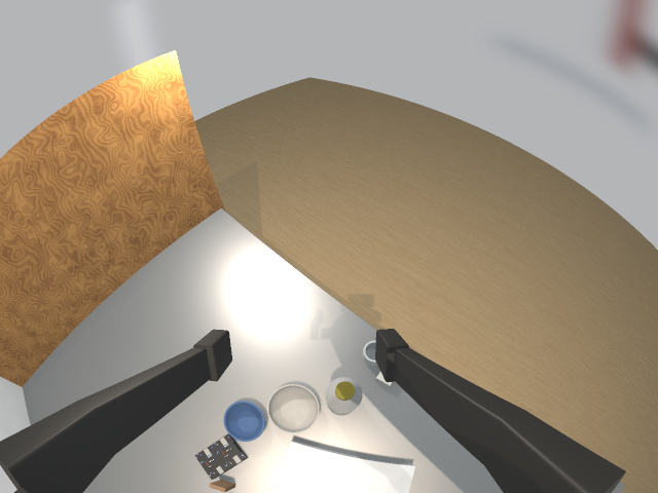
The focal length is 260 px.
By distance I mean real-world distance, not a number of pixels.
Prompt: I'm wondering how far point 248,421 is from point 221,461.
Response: about 4.6 inches

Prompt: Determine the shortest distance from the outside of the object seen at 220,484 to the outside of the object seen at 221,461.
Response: about 0.3 inches

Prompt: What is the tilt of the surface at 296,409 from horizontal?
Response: about 0 deg

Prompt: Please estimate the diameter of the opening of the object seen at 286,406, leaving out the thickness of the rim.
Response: about 4.0 inches

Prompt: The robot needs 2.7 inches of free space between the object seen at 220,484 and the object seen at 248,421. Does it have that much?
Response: yes

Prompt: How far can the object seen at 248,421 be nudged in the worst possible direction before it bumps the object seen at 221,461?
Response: about 0.4 inches

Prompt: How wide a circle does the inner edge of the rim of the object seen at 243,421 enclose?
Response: about 3.3 inches

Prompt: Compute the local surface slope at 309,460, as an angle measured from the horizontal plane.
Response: about 0 deg

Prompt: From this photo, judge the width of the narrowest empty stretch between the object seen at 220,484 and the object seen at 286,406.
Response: about 6.9 inches

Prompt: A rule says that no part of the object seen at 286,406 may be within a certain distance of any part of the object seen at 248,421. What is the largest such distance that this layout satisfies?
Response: about 0.4 inches

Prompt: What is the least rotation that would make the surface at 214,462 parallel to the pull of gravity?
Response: about 90 deg

